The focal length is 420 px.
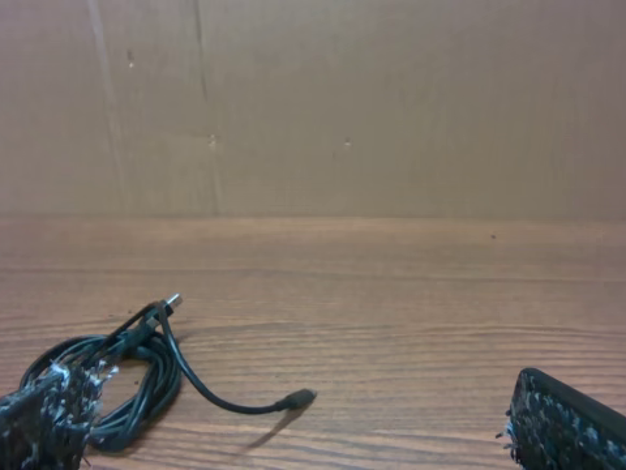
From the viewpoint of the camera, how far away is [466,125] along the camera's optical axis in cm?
57.1

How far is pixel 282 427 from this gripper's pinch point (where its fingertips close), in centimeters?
23.2

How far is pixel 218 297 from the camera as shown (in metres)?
0.450

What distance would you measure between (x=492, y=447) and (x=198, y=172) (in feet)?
1.638

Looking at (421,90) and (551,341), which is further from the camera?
(421,90)

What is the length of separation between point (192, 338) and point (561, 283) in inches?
15.33

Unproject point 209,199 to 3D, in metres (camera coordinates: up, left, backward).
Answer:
(0.054, 0.156, -0.635)

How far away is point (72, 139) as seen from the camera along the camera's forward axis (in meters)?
0.606

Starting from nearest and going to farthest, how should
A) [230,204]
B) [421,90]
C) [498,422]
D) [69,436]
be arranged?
[69,436] < [498,422] < [421,90] < [230,204]

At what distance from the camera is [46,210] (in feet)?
2.158

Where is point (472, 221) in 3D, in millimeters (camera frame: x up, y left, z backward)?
(20, -230, -611)

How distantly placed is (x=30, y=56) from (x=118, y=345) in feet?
1.474

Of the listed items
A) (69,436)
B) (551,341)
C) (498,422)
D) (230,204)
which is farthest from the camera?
(230,204)

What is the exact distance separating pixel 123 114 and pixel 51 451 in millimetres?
592

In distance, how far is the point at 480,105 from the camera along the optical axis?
0.558 meters

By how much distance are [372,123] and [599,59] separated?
28.9 cm

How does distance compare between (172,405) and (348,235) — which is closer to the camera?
(172,405)

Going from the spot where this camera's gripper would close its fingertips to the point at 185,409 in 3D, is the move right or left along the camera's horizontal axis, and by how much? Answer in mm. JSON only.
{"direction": "left", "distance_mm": 94}

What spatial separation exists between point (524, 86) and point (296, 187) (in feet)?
1.083

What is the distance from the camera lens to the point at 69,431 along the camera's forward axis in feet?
0.277

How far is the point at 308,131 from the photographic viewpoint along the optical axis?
0.586 metres

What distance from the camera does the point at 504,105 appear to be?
556mm

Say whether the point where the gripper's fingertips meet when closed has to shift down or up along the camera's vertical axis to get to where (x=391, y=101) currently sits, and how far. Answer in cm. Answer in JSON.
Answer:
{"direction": "up", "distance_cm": 21.2}

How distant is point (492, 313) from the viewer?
0.416 metres

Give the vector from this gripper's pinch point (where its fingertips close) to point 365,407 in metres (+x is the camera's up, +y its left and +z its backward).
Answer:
(-0.095, -0.041, -0.221)

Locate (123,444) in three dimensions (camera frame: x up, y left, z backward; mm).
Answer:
(-141, 128, -282)

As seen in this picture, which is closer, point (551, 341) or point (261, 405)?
point (261, 405)
